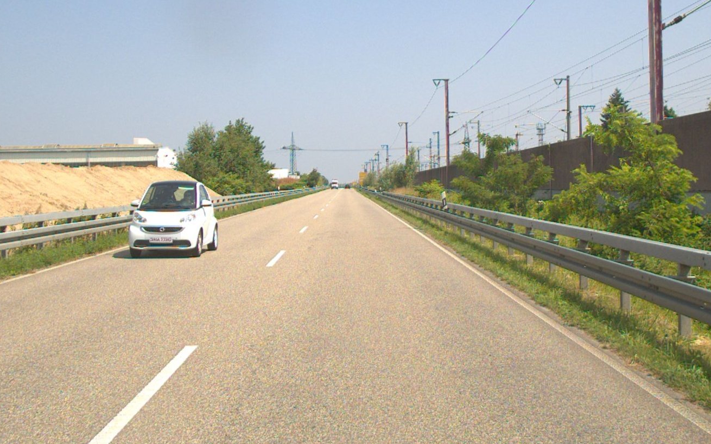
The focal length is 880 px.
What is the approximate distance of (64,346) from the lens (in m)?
8.42

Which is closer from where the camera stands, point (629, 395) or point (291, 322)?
point (629, 395)

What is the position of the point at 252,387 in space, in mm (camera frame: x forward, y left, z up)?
(6677, 779, -1185)

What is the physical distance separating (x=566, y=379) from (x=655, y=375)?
2.58 feet

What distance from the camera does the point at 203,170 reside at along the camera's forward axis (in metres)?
73.2

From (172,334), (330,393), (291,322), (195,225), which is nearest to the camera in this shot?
(330,393)

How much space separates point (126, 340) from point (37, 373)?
160 cm

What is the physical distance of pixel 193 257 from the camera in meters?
18.5

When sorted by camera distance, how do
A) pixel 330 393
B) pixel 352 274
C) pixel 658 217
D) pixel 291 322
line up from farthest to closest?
pixel 658 217 > pixel 352 274 > pixel 291 322 > pixel 330 393

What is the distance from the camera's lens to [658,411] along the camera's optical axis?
6.12 metres

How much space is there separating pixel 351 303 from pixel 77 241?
960cm

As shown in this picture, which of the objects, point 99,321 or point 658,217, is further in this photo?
point 658,217

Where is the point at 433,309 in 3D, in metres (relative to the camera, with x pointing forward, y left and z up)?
(10.81, -0.96, -1.03)

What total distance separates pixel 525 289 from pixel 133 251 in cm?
1043

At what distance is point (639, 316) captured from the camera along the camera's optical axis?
32.8 ft

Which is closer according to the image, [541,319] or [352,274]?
[541,319]

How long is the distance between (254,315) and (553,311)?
12.0ft

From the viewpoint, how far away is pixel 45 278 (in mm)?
14453

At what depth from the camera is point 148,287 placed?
1307cm

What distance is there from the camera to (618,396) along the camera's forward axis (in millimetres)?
6526

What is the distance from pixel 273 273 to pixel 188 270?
170 cm

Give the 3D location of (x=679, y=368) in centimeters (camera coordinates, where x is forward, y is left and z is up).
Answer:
(709, -261, -113)

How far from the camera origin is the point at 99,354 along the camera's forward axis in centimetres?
797
